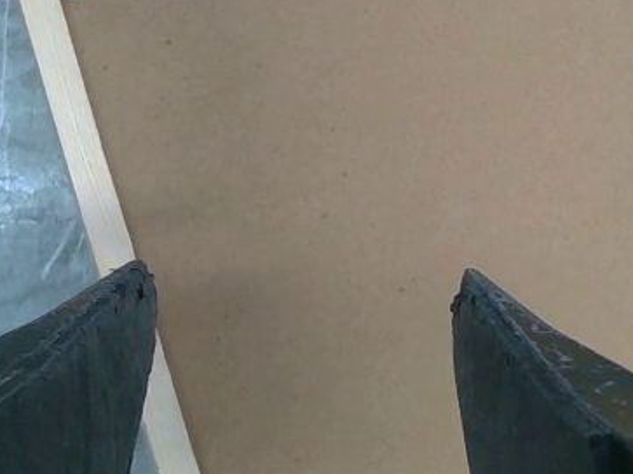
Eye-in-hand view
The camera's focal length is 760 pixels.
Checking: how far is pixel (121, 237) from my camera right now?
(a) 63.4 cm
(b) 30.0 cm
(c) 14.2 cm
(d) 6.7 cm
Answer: (b) 30.0 cm
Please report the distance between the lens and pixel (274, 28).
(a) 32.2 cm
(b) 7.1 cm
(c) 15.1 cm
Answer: (a) 32.2 cm
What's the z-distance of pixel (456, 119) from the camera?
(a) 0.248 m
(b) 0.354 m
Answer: (b) 0.354 m
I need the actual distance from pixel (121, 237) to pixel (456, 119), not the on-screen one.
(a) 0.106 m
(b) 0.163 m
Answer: (b) 0.163 m
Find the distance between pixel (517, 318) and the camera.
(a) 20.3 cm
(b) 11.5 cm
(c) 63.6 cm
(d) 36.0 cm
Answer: (b) 11.5 cm
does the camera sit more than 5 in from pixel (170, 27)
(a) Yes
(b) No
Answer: (a) Yes
